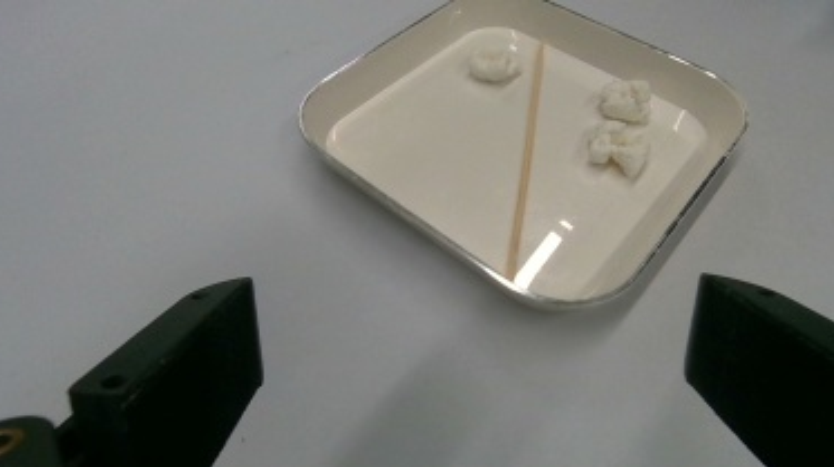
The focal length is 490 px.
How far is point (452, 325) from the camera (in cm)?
16.9
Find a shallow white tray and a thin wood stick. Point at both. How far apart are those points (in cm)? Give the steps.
Shallow white tray: pixel (417, 130), depth ~ 21.9 cm
Thin wood stick: pixel (539, 56), depth ~ 24.9 cm
Gap across the image ~ 7.8 cm
Depth gap = 24.9 - 21.9 = 3.0 cm
Total distance = sqrt(gap across the image**2 + depth gap**2) = sqrt(7.8**2 + 3.0**2) = 8.4 cm
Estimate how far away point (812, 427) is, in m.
0.067
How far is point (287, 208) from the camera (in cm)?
19.6
